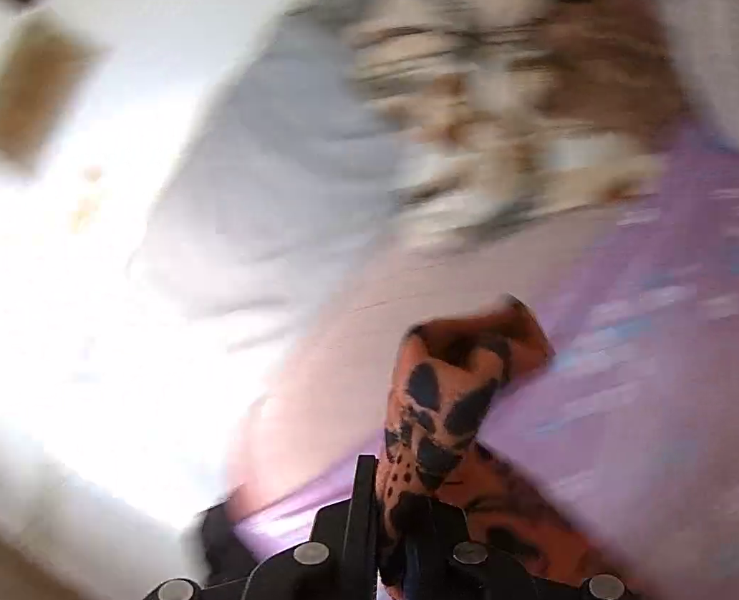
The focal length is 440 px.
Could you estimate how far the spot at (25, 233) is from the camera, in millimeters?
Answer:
around 732 mm
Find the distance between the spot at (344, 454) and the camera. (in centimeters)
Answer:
around 52.3 cm
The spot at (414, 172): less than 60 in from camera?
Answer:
yep
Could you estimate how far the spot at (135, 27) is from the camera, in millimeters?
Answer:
around 637 mm
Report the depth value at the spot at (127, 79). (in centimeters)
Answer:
around 66.5 cm
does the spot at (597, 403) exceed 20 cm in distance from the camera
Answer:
yep
